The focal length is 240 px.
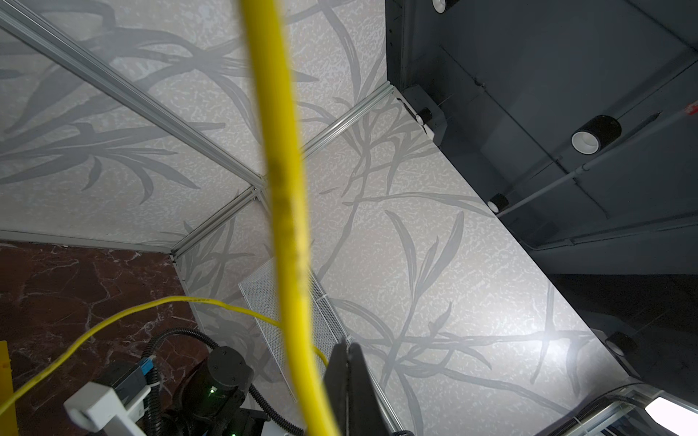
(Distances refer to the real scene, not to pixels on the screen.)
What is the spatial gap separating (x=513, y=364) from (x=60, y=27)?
1.112m

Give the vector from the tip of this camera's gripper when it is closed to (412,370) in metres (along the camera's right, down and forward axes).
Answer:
(0.189, 0.365, 0.618)

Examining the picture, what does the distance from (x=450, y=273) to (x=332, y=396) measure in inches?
29.59

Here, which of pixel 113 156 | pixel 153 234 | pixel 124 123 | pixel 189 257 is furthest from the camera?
pixel 189 257

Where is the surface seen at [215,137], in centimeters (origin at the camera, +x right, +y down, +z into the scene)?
(-34.4, -19.3, 63.5)

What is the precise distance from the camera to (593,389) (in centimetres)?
62.9

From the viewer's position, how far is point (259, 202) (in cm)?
88.7

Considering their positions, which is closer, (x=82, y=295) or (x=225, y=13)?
(x=225, y=13)

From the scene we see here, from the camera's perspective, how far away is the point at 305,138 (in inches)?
33.33

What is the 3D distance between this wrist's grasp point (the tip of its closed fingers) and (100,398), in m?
0.276

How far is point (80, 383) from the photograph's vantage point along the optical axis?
1.494 feet

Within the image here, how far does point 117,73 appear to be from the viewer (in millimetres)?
400

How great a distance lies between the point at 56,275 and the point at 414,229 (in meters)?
0.877

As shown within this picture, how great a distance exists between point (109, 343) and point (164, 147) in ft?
1.380

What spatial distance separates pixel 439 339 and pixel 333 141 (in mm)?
696

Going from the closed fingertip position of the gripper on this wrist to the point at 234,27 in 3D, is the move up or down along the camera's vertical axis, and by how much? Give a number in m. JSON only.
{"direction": "up", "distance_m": 0.390}

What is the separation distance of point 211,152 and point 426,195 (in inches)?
24.74

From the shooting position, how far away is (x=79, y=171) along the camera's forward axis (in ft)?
1.658

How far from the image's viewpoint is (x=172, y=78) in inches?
18.67

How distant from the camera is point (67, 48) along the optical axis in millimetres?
334

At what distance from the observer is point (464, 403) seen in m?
0.674

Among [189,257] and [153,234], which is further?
[189,257]

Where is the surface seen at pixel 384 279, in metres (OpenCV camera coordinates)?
(0.117, 0.183, 0.772)

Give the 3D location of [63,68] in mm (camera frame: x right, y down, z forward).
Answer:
(-440, -215, 378)

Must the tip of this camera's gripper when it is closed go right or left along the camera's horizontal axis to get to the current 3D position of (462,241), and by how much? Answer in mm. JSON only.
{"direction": "right", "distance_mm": 351}

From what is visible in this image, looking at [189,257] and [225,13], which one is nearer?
[225,13]

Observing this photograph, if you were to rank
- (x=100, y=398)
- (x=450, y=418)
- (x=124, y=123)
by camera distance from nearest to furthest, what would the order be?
(x=100, y=398) → (x=124, y=123) → (x=450, y=418)
